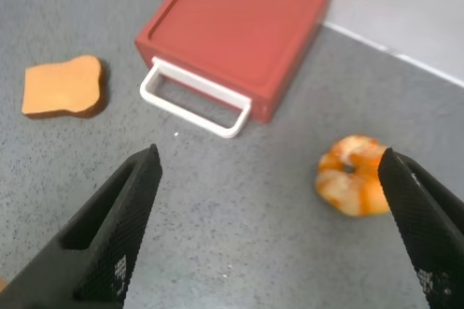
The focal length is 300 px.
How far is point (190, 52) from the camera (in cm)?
38.6
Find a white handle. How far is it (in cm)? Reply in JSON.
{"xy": [164, 68], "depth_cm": 41.4}
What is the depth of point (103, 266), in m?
0.077
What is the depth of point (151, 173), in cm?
11.5
